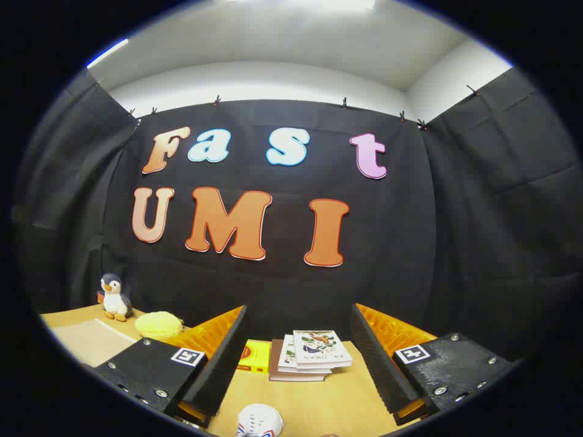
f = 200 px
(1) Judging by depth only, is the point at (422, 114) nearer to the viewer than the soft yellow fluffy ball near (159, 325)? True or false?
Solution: false
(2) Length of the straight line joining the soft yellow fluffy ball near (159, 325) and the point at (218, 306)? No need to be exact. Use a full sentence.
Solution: The segment joining the soft yellow fluffy ball near (159, 325) and the point at (218, 306) has a length of 301 millimeters.
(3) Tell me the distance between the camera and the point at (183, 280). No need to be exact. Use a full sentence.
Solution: The camera sees the point at (183, 280) at a depth of 733 millimeters.
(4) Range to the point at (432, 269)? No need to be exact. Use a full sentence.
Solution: Along the camera's viewing axis, the point at (432, 269) is 754 millimeters out.
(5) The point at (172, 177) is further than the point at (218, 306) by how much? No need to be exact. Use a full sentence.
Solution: The point at (172, 177) is farther from the camera than the point at (218, 306) by 117 millimeters.
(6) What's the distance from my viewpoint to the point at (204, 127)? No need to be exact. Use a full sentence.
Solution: Relative to the camera, the point at (204, 127) sits at a depth of 890 millimeters.
